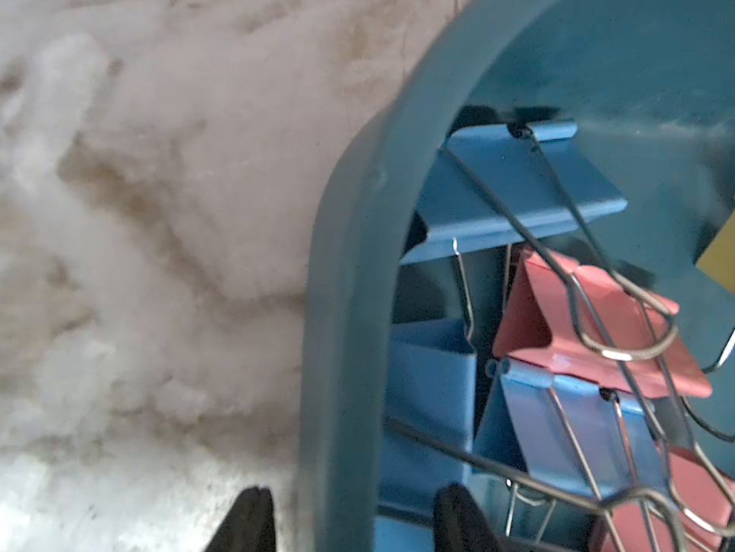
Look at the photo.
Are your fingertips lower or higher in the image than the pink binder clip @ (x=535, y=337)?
lower
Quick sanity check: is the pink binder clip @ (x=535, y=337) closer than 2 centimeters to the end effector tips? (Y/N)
N
